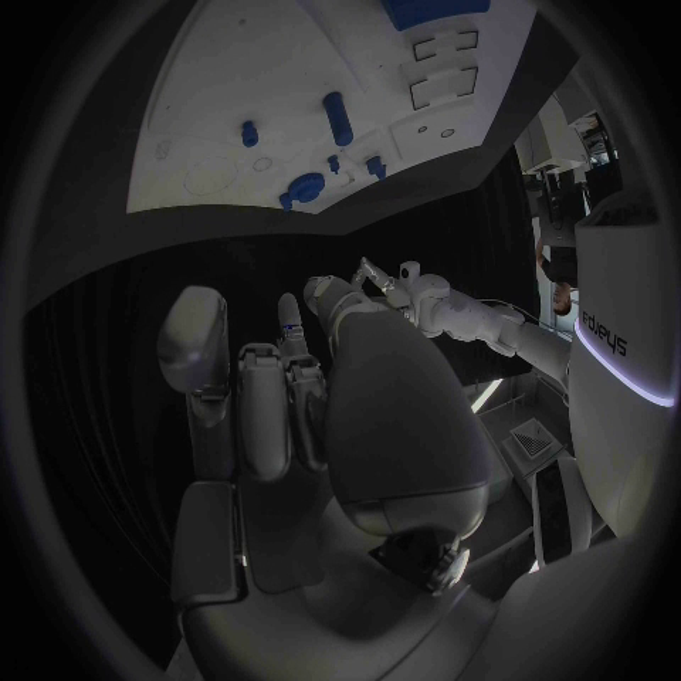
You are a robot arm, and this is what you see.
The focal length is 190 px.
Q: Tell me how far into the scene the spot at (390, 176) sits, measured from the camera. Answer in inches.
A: 13 inches
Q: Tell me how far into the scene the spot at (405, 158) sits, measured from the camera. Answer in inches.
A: 10 inches
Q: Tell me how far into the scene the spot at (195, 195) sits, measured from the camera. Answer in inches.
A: 7 inches
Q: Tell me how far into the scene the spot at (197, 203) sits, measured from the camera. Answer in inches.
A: 7 inches
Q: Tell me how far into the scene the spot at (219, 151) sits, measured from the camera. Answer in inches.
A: 5 inches
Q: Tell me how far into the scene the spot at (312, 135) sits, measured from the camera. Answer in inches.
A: 6 inches
